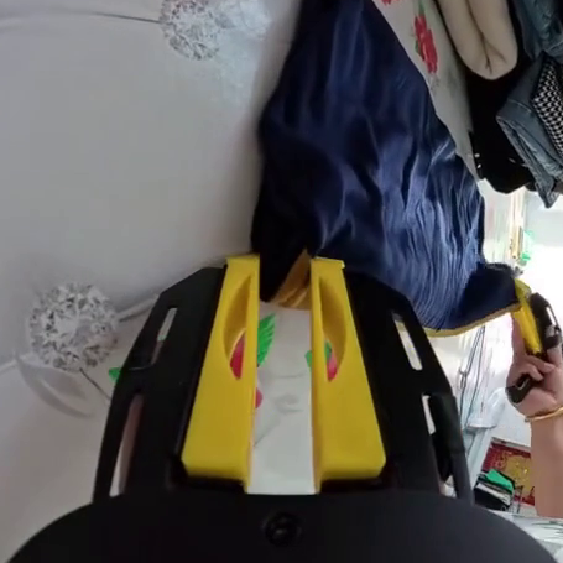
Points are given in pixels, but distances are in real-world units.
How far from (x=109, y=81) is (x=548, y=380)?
20.40 inches

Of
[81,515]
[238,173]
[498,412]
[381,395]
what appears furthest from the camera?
[498,412]

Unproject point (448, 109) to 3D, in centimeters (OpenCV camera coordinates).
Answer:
(25.0, -25.5, 44.5)

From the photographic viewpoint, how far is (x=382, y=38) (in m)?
0.233

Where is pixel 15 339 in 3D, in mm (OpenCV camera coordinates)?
(-95, 22, 102)

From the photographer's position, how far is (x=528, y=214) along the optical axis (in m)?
1.887

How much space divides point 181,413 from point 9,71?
12.3cm

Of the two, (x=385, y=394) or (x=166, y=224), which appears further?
(x=166, y=224)

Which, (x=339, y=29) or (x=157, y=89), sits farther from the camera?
(x=339, y=29)

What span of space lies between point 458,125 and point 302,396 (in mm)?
507

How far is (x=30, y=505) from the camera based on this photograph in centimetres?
10.4

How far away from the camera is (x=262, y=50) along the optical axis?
16.8cm

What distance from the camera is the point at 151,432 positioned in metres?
0.067

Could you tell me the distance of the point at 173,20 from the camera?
0.412 ft

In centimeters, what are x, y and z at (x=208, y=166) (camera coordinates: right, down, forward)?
(-3.5, -5.4, 15.6)

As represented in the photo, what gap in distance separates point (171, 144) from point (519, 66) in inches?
24.45

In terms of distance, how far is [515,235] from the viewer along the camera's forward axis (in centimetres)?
162.0

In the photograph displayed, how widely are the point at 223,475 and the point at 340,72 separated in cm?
22.9

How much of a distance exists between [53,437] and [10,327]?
48mm

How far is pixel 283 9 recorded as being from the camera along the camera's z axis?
174mm

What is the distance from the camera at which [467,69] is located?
1.696 ft

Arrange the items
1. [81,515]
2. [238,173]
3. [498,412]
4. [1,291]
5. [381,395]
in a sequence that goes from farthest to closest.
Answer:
1. [498,412]
2. [238,173]
3. [1,291]
4. [381,395]
5. [81,515]

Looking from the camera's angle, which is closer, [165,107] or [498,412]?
[165,107]
